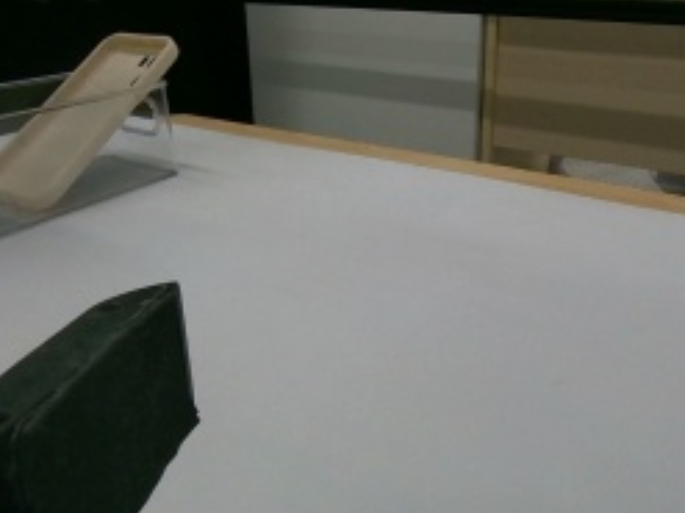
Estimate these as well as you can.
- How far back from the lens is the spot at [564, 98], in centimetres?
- I'd estimate 143.2 cm.
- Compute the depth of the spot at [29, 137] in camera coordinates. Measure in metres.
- About 0.419 m.
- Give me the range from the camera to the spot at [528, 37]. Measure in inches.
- Its depth is about 56.0 in.
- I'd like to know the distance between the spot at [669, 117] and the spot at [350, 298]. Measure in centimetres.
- Around 128.7 cm.
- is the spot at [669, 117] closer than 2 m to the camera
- Yes.
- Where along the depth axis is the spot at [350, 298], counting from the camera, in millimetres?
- Around 318 mm.
